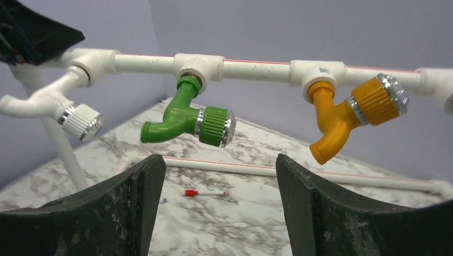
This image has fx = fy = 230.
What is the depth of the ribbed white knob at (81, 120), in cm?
24.4
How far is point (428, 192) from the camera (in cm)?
60.5
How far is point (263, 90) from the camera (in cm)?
78.1
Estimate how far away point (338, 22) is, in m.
0.559
